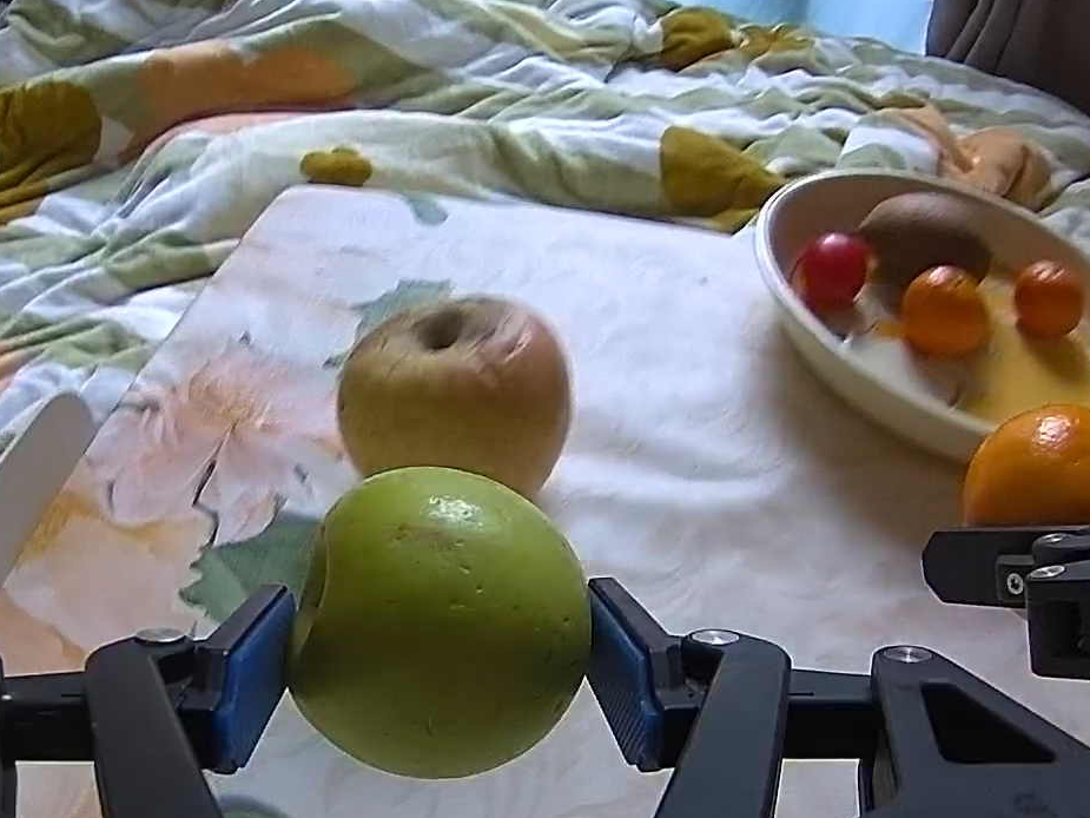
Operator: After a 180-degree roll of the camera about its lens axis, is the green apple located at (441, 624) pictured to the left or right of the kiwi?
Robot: Right
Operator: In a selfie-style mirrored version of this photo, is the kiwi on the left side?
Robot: Yes
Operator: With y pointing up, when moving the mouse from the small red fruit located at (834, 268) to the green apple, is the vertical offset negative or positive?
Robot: Negative
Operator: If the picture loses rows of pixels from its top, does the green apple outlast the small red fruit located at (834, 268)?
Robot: Yes
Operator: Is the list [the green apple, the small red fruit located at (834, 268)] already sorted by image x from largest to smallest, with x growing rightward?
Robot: No
